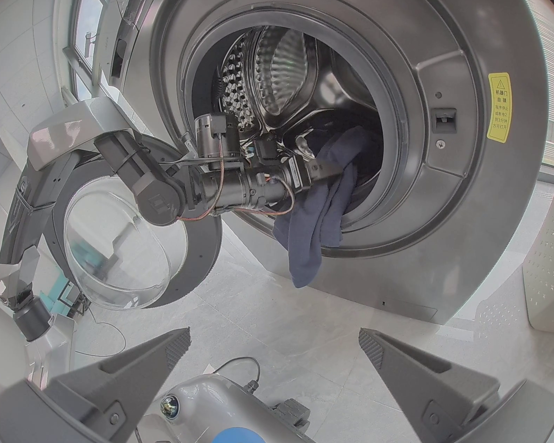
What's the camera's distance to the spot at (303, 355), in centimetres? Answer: That's 41.4 centimetres.
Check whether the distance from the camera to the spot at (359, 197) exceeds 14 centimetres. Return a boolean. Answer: true
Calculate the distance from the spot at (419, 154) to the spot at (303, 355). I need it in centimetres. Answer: About 51.2 centimetres apart.
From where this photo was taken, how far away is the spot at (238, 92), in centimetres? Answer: Approximately 44.4 centimetres.
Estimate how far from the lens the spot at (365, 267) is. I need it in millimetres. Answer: Looks like 311 millimetres.
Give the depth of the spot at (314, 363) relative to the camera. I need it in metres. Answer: It's about 0.389 metres away.
